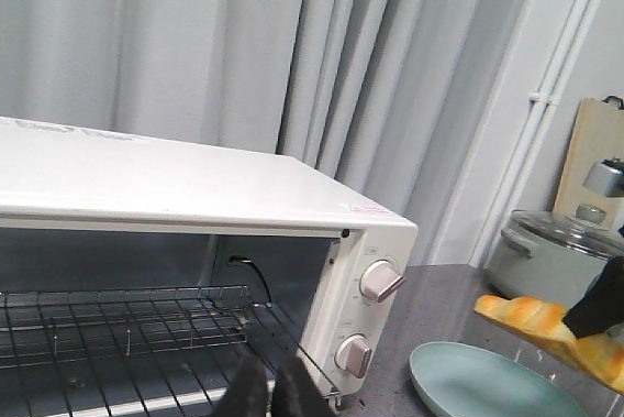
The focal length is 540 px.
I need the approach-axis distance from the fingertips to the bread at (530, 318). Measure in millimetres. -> Approximately 330 mm.
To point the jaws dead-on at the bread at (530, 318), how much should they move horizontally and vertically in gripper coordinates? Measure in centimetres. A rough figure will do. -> Go 23 cm right and 16 cm down.
